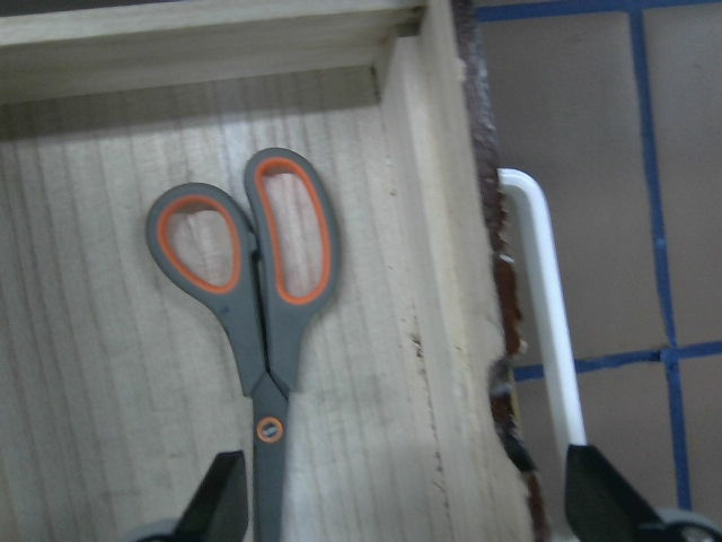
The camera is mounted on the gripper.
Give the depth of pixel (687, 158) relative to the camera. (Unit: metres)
Close to 0.364 m.
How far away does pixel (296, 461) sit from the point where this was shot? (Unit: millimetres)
235 mm from the camera.
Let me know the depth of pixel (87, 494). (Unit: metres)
The depth is 0.220 m.
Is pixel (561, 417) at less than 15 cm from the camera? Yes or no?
no
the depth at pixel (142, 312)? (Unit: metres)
It's about 0.224 m away.
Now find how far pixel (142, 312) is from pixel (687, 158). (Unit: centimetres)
Just about 36.2 cm.
